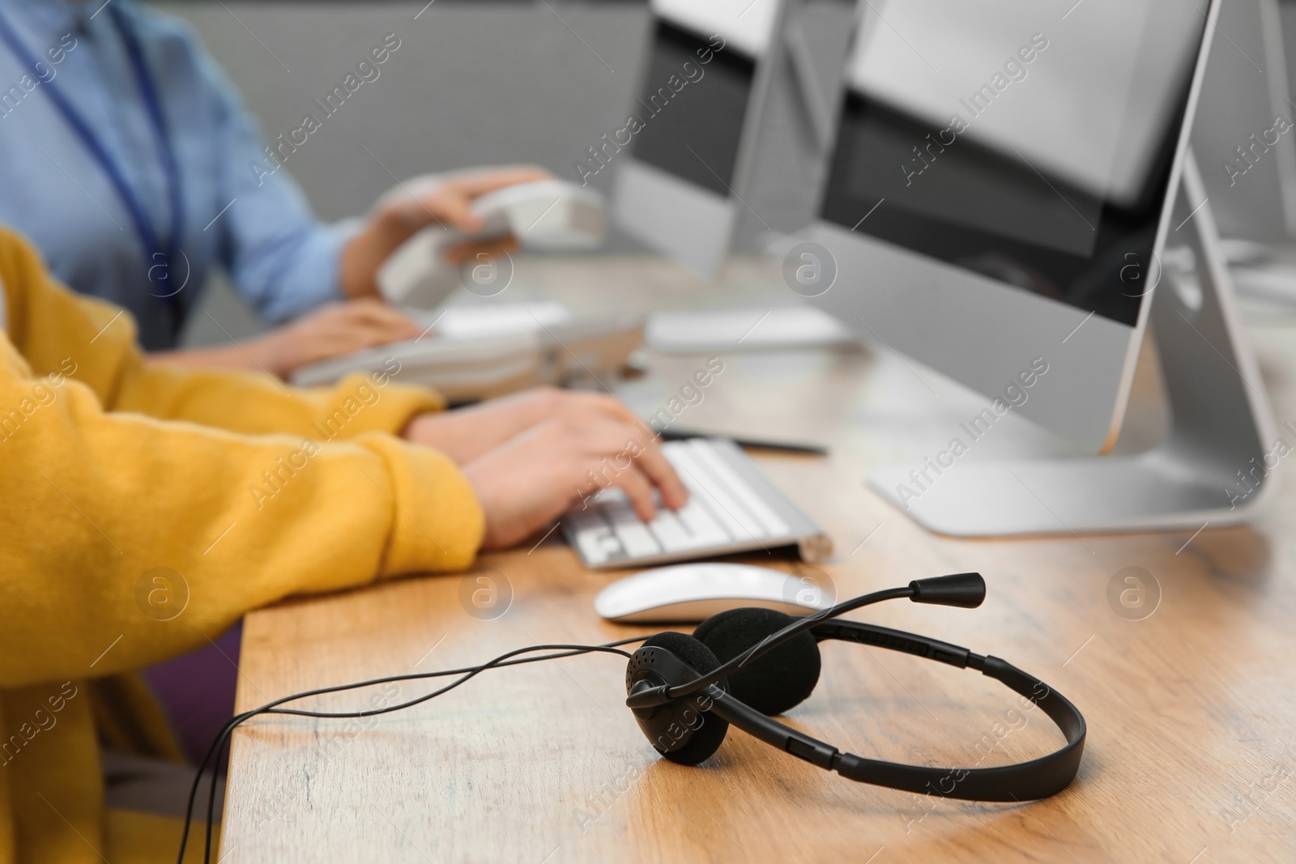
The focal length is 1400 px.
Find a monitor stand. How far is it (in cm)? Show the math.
Position in the image: (1160, 473)
Opposite edges: (958, 535), (1246, 345)
Span in pixels = sqrt((1246 - 958)^2 + (535 - 345)^2) = 345 px
Physical span: about 19.3 cm
Depth = focal length * physical span / span in pixels = 1400 * 19.3 / 345 = 78.3 cm
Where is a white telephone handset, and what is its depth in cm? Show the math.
Position in the image: (500, 216)
Opposite edges: (379, 284), (602, 196)
Span in pixels = sqrt((602 - 379)^2 + (284 - 196)^2) = 240 px
Physical span: about 19.9 cm
Depth = focal length * physical span / span in pixels = 1400 * 19.9 / 240 = 116.1 cm
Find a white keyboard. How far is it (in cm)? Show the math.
Position in the image: (700, 521)
Opposite edges: (563, 529), (796, 505)
Span in pixels = sqrt((796 - 563)^2 + (529 - 505)^2) = 234 px
Physical span: about 12.2 cm
Depth = focal length * physical span / span in pixels = 1400 * 12.2 / 234 = 73.0 cm
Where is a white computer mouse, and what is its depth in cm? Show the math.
Position in the image: (708, 593)
Opposite edges: (594, 598), (829, 591)
Span in pixels = sqrt((829 - 594)^2 + (598 - 591)^2) = 235 px
Physical span: about 10.8 cm
Depth = focal length * physical span / span in pixels = 1400 * 10.8 / 235 = 64.3 cm
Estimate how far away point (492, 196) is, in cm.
117.0
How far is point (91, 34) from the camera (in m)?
1.185
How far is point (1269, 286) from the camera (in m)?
1.285
